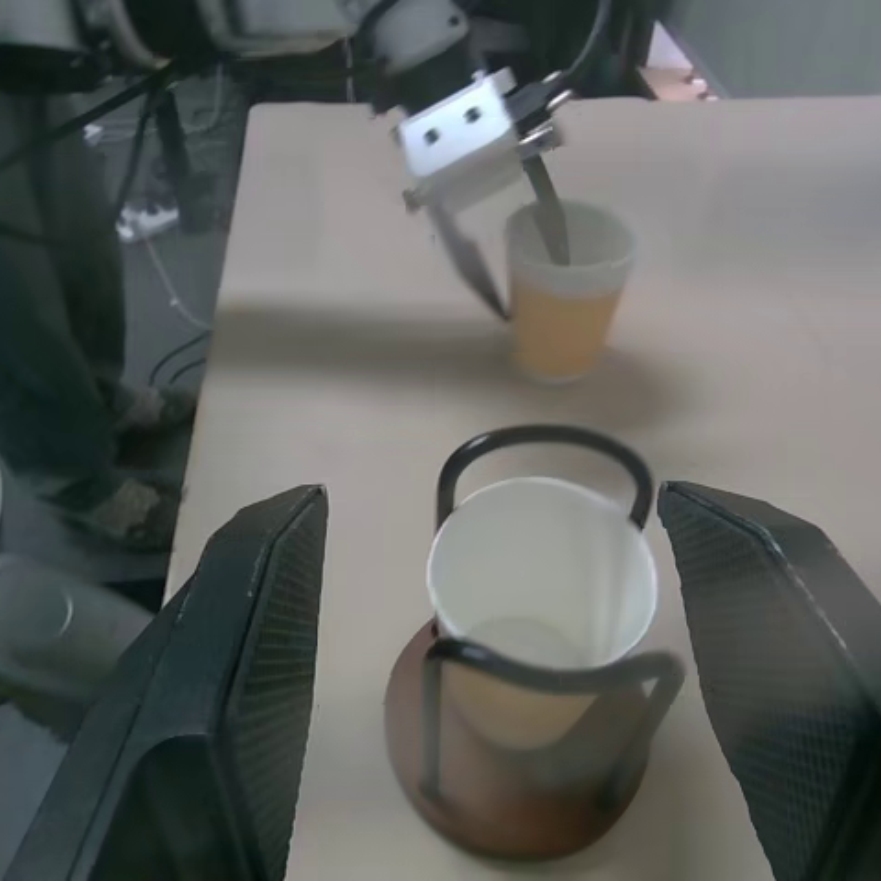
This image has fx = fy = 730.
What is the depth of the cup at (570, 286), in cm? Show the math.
Physical size ≈ 9.8 cm
Opposite edges: (570, 200), (570, 380)
Apparent size = 380 - 200 = 180 px
Depth = focal length * physical size / apparent size = 730 * 9.8 / 180 = 39.7 cm
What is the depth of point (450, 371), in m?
0.42
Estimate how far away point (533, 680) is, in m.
0.18
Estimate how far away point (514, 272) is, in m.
0.37
